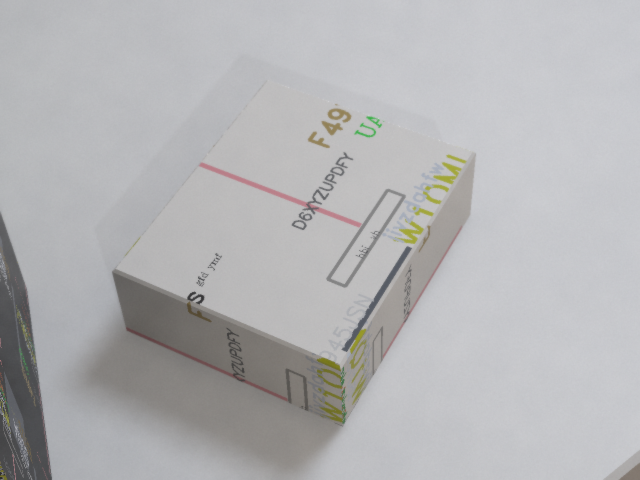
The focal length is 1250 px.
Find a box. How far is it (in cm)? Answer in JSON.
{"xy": [298, 248], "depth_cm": 33.3}
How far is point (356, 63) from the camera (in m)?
0.421
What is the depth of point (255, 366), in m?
0.329
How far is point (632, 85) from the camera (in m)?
0.410
